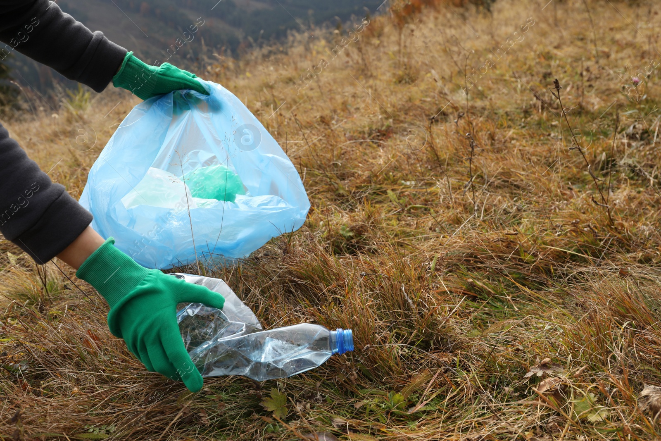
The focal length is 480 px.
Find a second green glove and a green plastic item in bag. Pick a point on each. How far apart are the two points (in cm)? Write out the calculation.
Second green glove: at (147, 310), depth ≈ 50.3 cm
Green plastic item in bag: at (215, 183), depth ≈ 78.0 cm
Difference in the image plane ≈ 15.4 cm
Depth difference = 78.0 - 50.3 = 27.7 cm
Straight-line distance = √(difference in the image plane² + depth difference²) = √(15.4² + 27.7²) = 31.7 cm
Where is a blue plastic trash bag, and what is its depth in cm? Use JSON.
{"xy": [189, 170], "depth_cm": 80.0}
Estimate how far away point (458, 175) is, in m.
1.00
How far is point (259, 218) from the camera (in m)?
0.71
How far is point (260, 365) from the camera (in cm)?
58.5
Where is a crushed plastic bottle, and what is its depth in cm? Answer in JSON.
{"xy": [251, 342], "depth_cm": 59.9}
